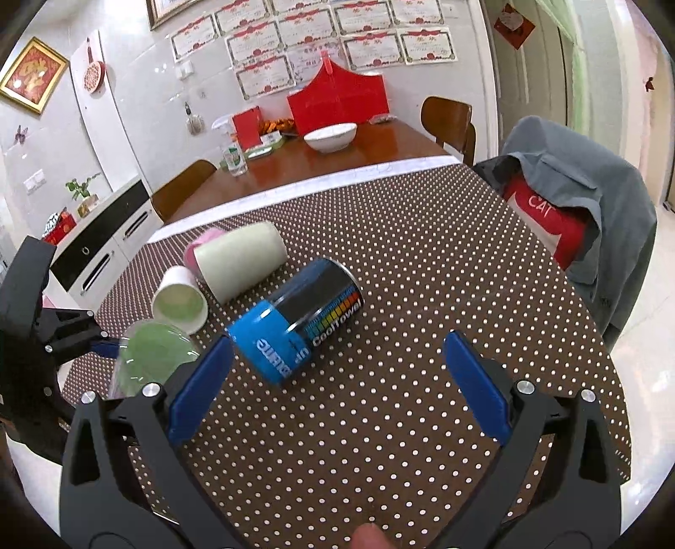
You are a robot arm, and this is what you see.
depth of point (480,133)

46.7 inches

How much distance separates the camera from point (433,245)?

12.2 inches

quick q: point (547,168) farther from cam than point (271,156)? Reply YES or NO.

NO

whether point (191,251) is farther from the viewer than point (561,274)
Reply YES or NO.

YES

